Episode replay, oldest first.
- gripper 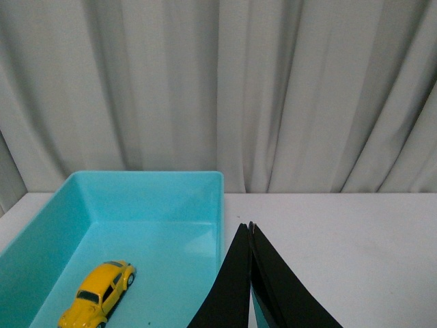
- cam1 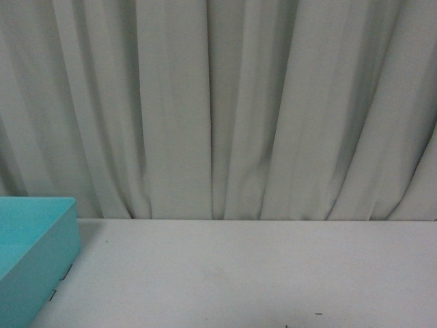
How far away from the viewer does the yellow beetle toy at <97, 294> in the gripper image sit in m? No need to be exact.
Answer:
0.31
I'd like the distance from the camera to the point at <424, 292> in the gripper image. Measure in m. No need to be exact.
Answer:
0.37
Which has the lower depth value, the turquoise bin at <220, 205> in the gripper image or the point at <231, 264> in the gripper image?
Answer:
point at <231, 264> in the gripper image
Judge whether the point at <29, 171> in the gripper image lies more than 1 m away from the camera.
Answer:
no
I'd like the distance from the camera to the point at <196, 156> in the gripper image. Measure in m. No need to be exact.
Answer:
0.51
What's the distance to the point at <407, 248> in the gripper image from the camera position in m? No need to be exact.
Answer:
0.44
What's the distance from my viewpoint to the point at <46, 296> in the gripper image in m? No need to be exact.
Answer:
0.35
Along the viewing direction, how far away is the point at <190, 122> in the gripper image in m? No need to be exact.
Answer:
0.47
